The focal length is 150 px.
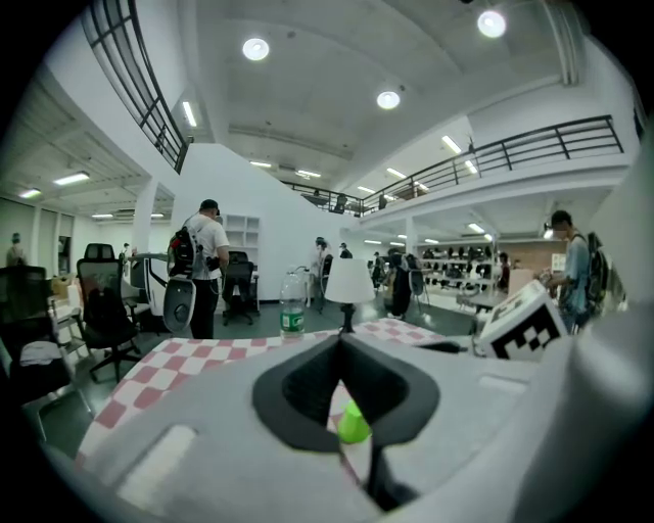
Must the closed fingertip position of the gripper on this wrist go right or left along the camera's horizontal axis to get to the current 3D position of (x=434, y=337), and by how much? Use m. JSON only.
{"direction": "right", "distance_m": 0.437}

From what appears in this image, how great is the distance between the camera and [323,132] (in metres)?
4.58

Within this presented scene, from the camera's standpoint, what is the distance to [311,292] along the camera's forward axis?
10.070 feet

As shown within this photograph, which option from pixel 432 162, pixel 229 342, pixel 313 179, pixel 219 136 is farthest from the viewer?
pixel 313 179

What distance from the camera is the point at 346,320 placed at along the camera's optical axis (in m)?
0.62

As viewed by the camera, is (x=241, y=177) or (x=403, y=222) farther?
(x=403, y=222)

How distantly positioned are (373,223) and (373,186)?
3601 mm

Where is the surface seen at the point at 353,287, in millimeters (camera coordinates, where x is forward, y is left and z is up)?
(554, -65, -102)

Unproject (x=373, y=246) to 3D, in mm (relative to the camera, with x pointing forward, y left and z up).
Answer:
(7143, -1813, 614)

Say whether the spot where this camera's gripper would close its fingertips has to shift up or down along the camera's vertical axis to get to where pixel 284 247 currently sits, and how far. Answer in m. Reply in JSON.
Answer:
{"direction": "up", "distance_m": 0.301}

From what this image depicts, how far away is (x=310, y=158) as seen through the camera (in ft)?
19.70

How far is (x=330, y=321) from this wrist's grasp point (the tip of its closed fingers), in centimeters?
250.8

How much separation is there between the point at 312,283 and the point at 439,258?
2982mm

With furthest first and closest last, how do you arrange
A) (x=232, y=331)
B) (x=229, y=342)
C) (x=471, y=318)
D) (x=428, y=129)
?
(x=428, y=129), (x=471, y=318), (x=232, y=331), (x=229, y=342)

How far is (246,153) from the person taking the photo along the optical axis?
5244 millimetres

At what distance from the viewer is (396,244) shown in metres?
7.64

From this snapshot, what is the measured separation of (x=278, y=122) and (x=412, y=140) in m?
4.31

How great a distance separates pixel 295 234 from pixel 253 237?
0.87 metres

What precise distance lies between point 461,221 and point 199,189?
251.04 inches

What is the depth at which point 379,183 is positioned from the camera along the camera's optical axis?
7076mm

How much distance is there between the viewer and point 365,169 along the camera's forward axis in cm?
534.8

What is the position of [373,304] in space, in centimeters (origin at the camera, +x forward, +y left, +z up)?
(337.0, -87.1, -103.5)

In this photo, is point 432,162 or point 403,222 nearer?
point 403,222

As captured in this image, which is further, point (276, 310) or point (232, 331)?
point (276, 310)

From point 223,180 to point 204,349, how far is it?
328.9 cm

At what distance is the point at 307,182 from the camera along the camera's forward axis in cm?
717.2

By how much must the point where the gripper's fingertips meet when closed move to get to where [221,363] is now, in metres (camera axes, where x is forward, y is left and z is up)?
(0.253, 0.366, -0.273)
